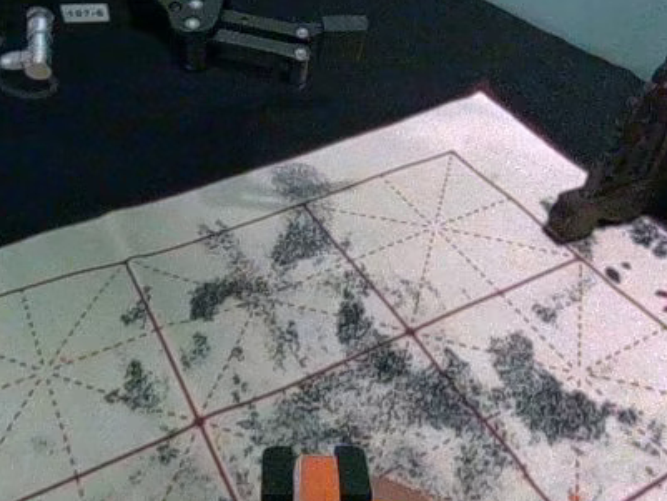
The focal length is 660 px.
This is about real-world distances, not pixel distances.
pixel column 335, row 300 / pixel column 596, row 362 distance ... 11.2 cm.
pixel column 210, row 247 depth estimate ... 32.2 cm.
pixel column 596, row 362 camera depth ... 27.8 cm.
